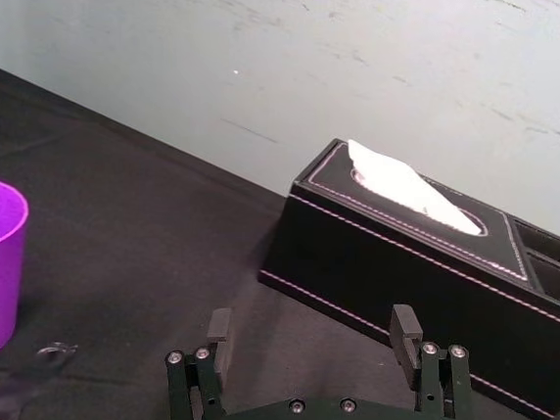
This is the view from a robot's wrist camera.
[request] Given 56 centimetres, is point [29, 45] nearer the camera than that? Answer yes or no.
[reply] no
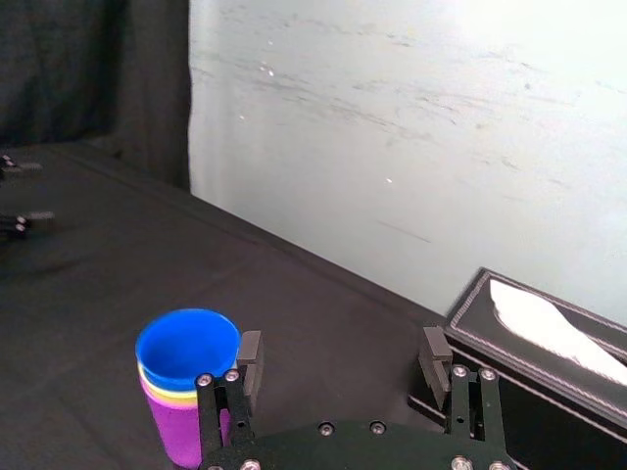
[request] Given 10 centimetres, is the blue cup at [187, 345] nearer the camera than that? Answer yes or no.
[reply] no
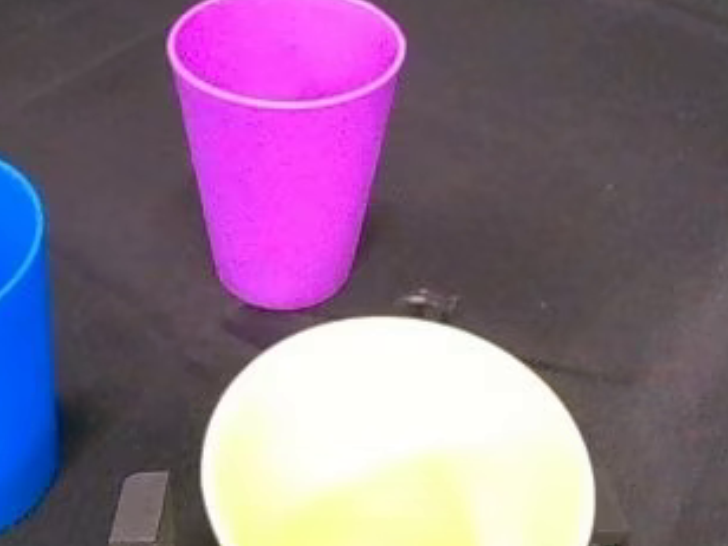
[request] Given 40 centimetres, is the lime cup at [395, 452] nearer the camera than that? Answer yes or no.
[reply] yes
